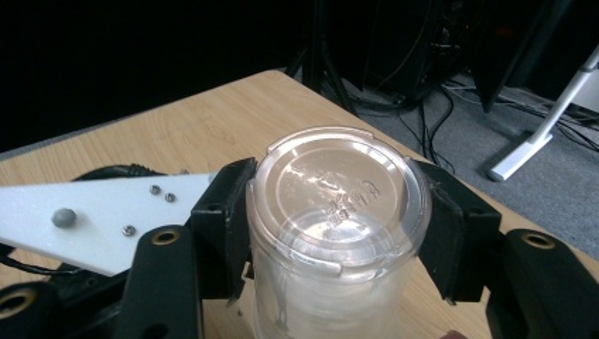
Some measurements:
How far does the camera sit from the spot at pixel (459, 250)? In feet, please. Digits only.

0.2

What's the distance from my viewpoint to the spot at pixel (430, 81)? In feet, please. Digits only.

5.4

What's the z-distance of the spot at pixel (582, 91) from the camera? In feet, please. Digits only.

4.0

